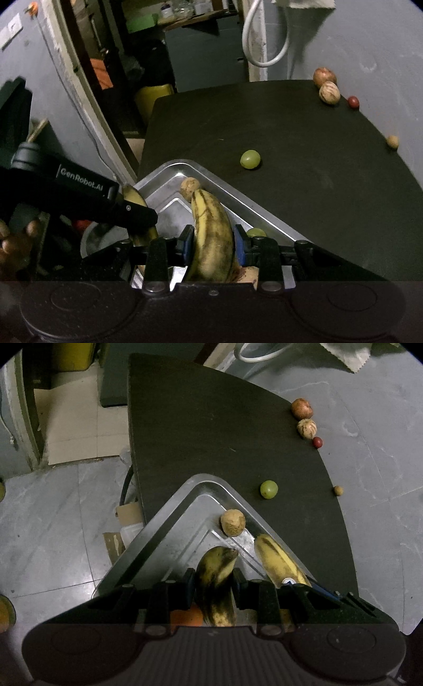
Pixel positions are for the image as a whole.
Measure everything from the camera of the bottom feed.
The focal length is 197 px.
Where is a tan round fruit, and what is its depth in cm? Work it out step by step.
Pixel: (232, 522)
Endpoints: (228, 510), (238, 536)
Apparent size = sqrt((238 - 228)^2 + (536 - 510)^2) = 28 px
Actual size: about 3.1 cm
Distance = focal length * actual size / apparent size = 197 * 3.1 / 28 = 21.8 cm
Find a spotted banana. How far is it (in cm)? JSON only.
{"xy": [217, 575], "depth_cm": 13.2}
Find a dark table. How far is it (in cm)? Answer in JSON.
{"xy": [211, 436], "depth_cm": 25.8}
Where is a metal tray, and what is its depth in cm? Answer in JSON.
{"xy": [159, 533], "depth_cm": 17.4}
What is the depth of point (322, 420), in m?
0.434
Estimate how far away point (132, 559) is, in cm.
15.2
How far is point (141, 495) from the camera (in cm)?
18.6
